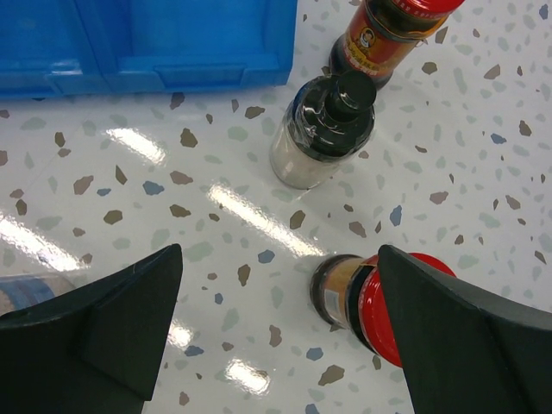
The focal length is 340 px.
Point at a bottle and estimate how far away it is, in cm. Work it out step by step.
Pixel: (329, 121)
Endpoints: (295, 99), (352, 155)
Span in pixels = √((352 - 295)² + (155 - 99)²) = 80 px
Real span ≈ 5.4 cm
Distance from the camera = focal length × real span / span in pixels = 340 × 5.4 / 80 = 23.0 cm
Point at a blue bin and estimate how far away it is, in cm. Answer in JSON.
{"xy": [56, 36], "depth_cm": 30.7}
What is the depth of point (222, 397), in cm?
29.4
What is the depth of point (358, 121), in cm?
22.1
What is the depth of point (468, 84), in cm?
37.8
